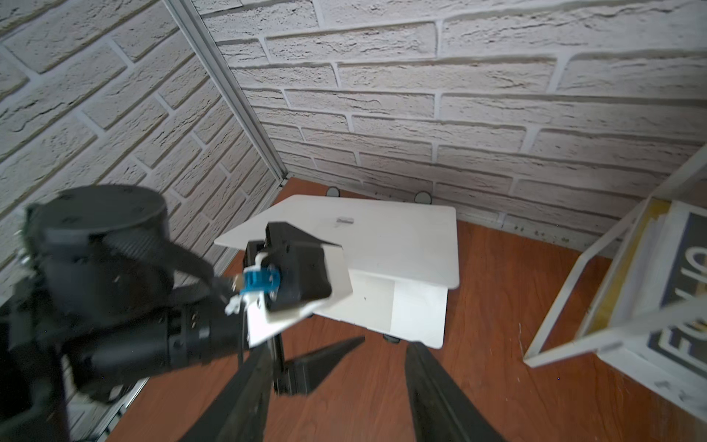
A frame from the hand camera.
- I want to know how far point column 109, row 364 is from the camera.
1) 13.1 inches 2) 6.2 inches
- 2) 6.2 inches
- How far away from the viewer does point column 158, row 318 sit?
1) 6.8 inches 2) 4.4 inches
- 1) 6.8 inches
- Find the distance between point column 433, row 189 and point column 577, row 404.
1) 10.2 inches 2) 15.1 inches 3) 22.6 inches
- 2) 15.1 inches
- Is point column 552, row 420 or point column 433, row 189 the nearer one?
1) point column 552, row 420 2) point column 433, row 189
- 1) point column 552, row 420
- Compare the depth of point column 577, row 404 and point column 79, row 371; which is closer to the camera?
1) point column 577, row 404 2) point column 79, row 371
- 2) point column 79, row 371
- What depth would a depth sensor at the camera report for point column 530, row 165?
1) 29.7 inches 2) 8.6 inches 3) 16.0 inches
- 3) 16.0 inches
